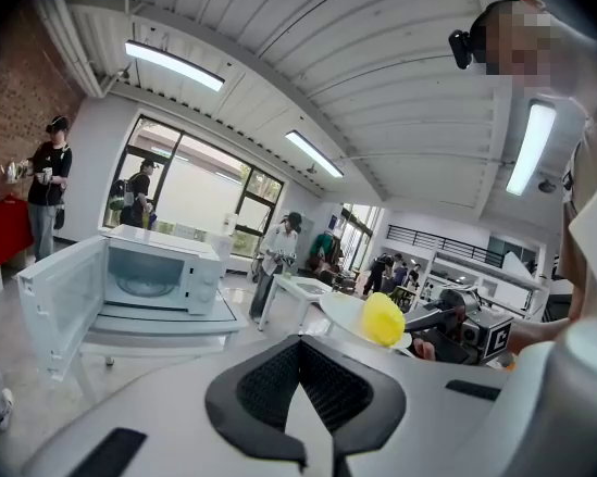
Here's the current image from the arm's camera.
* **closer to camera (point (264, 109) vs point (219, 174)):** Point (264, 109).
* **less depth (point (435, 233) vs point (365, 166)):** Point (365, 166).
* **microwave in view:** Yes.
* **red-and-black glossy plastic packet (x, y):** Not in view.
